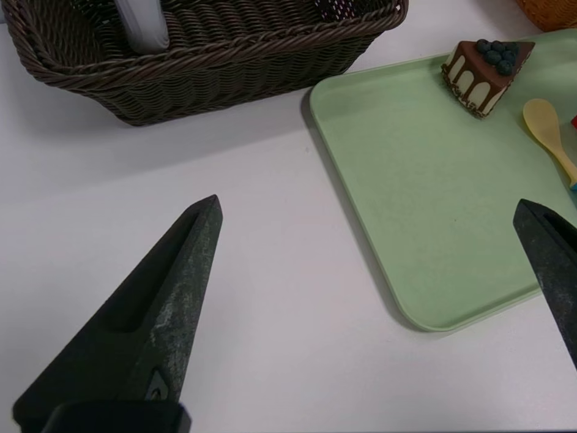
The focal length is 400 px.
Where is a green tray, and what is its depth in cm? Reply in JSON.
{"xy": [441, 169], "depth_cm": 38.4}
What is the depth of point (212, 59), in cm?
28.2
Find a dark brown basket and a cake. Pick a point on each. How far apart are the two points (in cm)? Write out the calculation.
Dark brown basket: pixel (256, 48), depth ≈ 29.1 cm
Cake: pixel (482, 66), depth ≈ 38.8 cm
Gap in the image plane ≈ 20.4 cm
Depth gap = 38.8 − 29.1 = 9.7 cm
Distance = √(gap in the image plane² + depth gap²) = √(20.4² + 9.7²) = 22.6 cm
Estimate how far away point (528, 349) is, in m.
0.323
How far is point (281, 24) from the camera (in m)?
0.432
